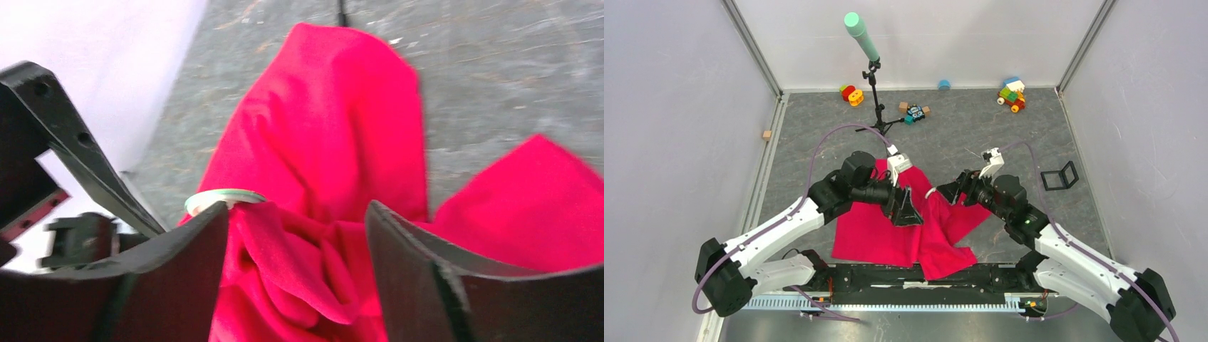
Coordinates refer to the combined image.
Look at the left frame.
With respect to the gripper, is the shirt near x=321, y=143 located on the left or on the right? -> right
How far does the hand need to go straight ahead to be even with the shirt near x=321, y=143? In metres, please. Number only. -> 0.163
